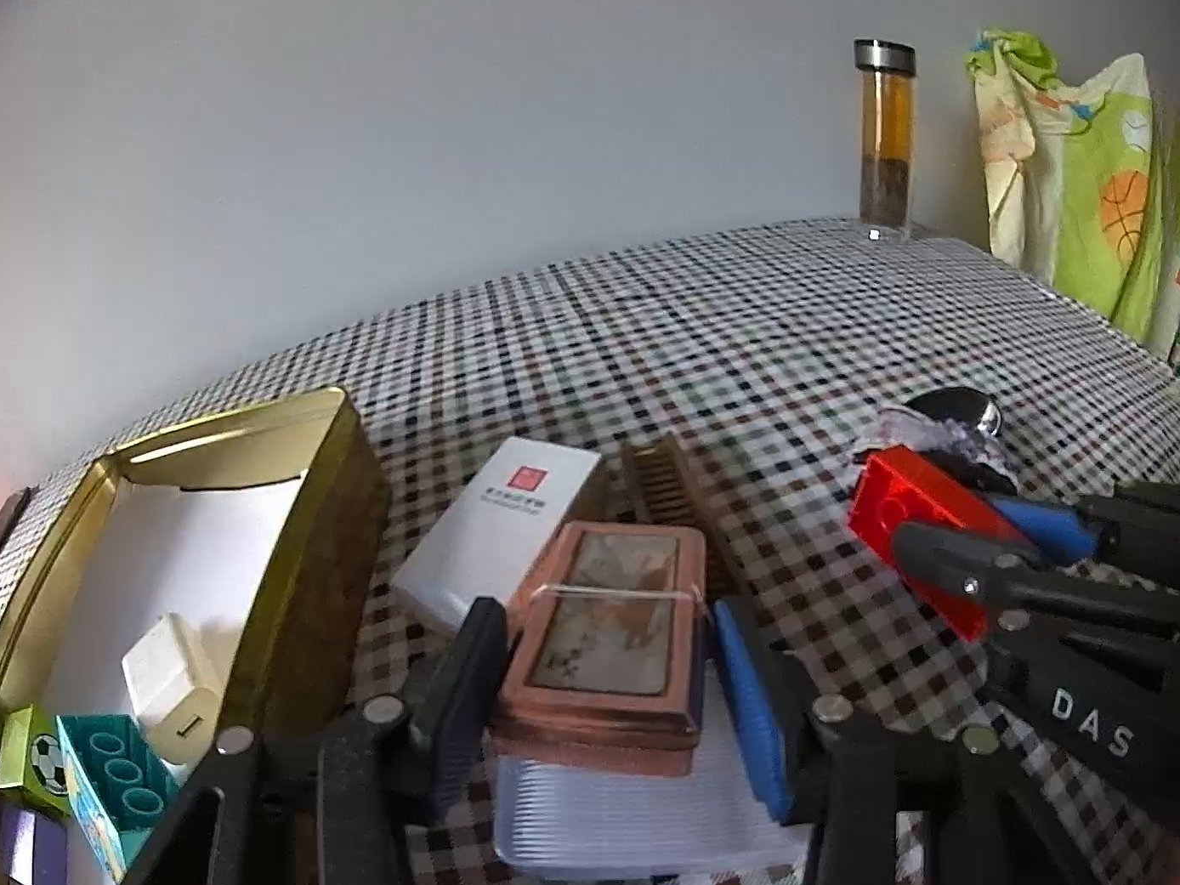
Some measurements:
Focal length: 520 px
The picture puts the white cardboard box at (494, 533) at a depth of 158 mm.
